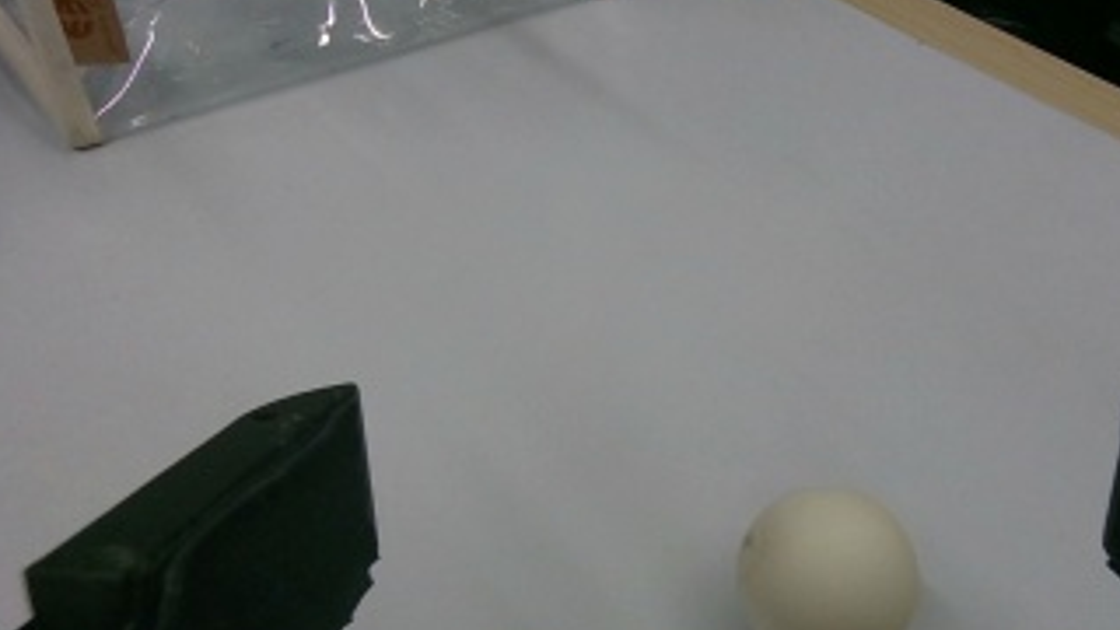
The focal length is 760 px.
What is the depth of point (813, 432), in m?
0.22
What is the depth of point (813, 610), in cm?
15.4
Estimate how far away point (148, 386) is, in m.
0.21
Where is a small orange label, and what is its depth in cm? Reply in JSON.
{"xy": [82, 12], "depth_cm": 26.4}
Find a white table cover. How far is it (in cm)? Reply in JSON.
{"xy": [635, 264], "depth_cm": 26.0}
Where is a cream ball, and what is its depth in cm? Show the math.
Location: (827, 579)
Opposite edges: (740, 582), (918, 582)
Size in the image = 918 - 740 = 178 px
True size ≈ 3.7 cm
Depth = focal length · true size / size in the image = 760 · 3.7 / 178 = 15.8 cm
